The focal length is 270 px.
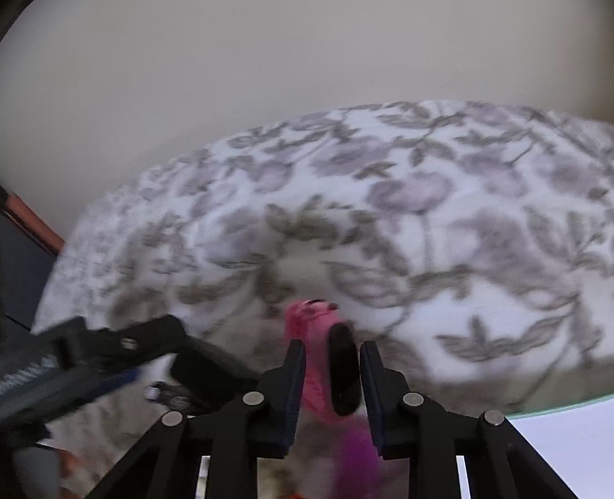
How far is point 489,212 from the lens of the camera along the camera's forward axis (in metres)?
0.160

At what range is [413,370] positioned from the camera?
128 mm

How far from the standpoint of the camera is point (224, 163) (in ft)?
1.083

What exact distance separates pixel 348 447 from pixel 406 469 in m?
0.035

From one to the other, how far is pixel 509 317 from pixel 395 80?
0.288 m

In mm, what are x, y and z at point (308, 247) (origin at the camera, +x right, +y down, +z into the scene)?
(1, -1, 199)

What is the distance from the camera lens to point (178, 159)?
42.3cm

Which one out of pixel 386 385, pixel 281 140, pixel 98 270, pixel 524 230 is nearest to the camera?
pixel 386 385

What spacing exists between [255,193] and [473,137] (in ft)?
0.727

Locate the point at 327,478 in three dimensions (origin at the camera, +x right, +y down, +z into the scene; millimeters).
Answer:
(8, 125, 109)

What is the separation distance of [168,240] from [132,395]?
0.172m

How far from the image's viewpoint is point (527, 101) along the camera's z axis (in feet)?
0.723

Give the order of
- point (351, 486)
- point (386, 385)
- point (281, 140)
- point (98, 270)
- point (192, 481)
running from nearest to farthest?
1. point (192, 481)
2. point (386, 385)
3. point (351, 486)
4. point (281, 140)
5. point (98, 270)

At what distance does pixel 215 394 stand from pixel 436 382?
120 mm

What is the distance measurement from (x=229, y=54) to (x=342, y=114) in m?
0.176

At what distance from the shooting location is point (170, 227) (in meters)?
0.299

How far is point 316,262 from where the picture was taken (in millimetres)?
189

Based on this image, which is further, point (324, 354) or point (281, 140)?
point (281, 140)

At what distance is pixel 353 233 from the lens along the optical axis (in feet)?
0.626

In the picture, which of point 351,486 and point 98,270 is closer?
point 351,486

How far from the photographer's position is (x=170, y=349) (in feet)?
0.368

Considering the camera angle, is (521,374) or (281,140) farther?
(281,140)

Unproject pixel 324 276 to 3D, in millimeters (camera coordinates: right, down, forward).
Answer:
(12, 18, 180)
